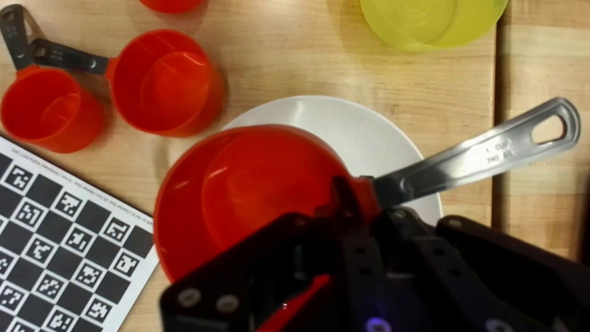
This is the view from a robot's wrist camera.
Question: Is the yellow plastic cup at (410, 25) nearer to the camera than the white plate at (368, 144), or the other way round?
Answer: white plate

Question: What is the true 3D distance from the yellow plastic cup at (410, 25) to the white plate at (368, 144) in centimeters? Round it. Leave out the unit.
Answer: 13

